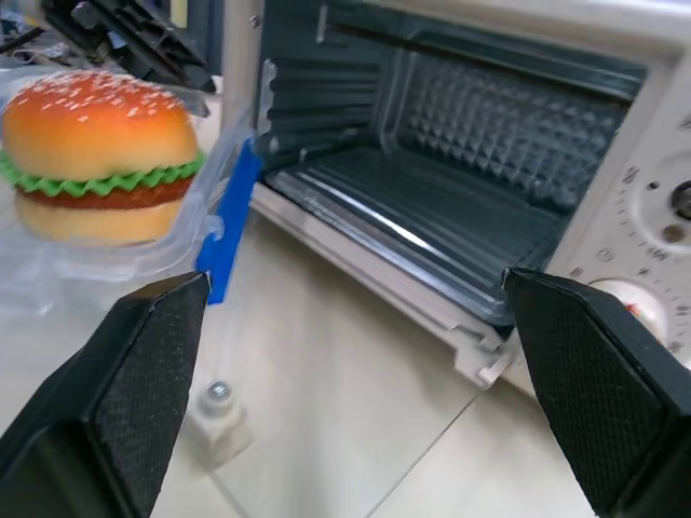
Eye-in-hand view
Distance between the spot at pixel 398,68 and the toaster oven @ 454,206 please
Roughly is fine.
About 17 cm.
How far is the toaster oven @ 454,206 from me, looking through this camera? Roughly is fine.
About 37 cm.
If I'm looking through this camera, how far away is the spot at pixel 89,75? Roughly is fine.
About 24 cm.
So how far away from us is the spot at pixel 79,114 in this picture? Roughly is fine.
About 20 cm.
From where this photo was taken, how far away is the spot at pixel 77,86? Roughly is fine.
About 22 cm.
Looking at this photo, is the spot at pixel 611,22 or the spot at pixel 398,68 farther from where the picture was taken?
The spot at pixel 398,68.
